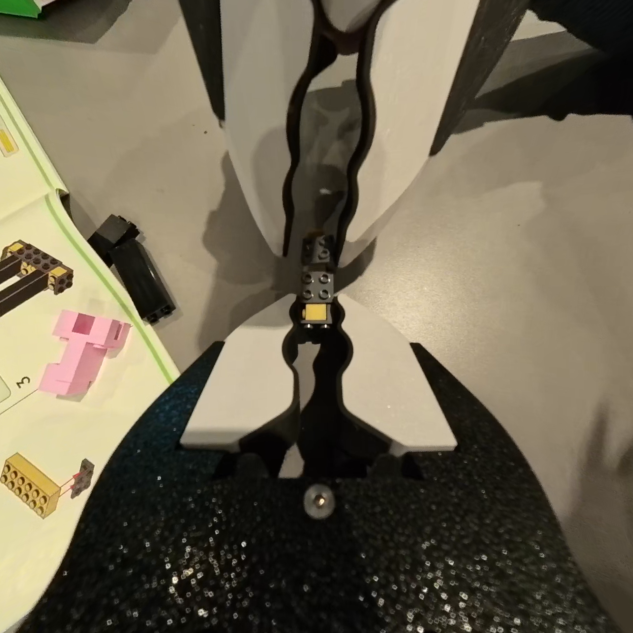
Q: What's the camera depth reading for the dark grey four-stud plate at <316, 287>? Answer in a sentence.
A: In camera coordinates, the dark grey four-stud plate at <316, 287> has a depth of 5 in.
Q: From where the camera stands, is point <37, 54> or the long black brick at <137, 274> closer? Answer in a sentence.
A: In the comparison between point <37, 54> and the long black brick at <137, 274>, the closer to the camera is the long black brick at <137, 274>.
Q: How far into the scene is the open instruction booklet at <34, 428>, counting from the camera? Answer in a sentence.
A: The open instruction booklet at <34, 428> appears at a camera distance of 5 in.
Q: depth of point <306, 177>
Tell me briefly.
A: The camera is separated from point <306, 177> by 7 in.
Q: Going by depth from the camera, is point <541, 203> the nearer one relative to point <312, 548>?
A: no
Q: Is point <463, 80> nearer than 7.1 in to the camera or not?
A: yes
